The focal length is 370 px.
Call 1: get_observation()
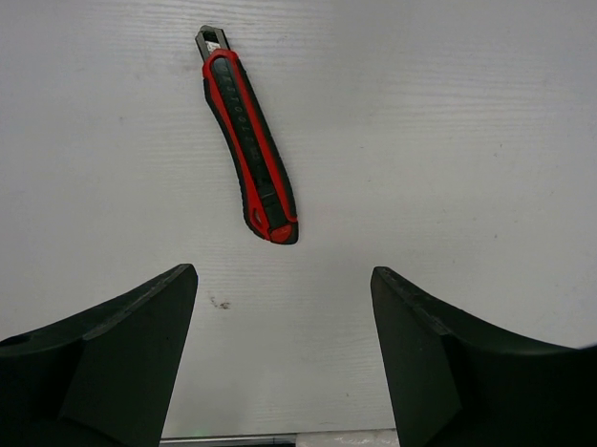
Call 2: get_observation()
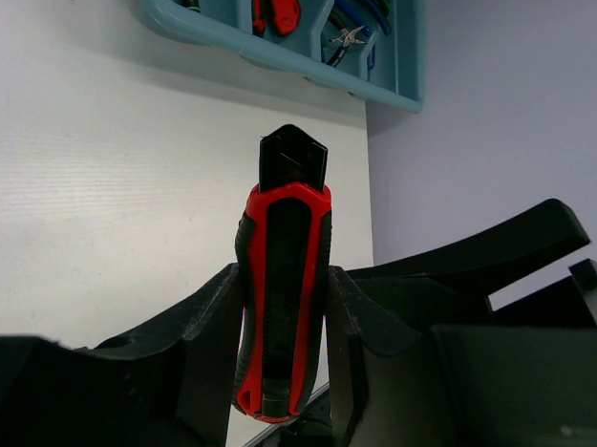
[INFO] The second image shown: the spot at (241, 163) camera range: 0.447 metres
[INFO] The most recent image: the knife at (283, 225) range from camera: 0.124 metres
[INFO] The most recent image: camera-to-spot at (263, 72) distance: 0.475 metres
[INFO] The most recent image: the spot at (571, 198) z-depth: 0.547 metres
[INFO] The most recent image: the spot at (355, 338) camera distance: 0.075 metres
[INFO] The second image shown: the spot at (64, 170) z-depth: 0.299 metres
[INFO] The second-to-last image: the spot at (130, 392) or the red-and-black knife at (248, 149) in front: the spot at (130, 392)
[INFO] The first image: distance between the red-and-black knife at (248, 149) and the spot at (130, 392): 0.194 metres
